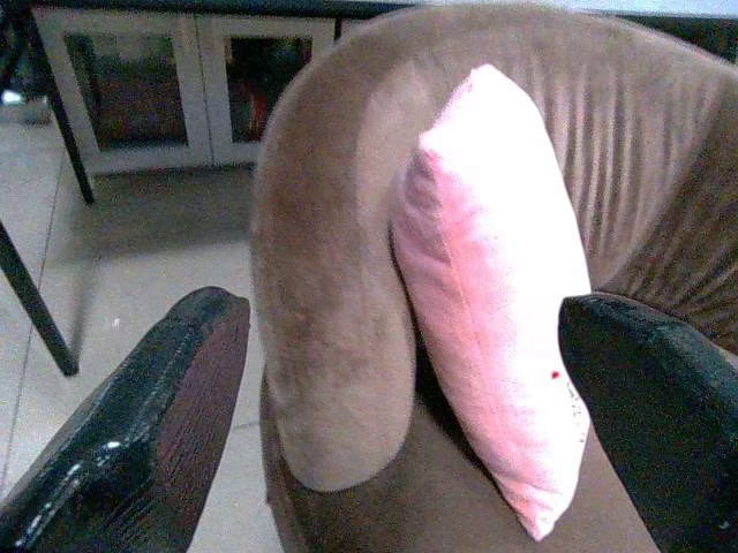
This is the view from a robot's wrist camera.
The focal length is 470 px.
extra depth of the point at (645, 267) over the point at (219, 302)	56.7 cm.
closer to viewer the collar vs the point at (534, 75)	Not in frame.
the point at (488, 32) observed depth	52.8 cm.
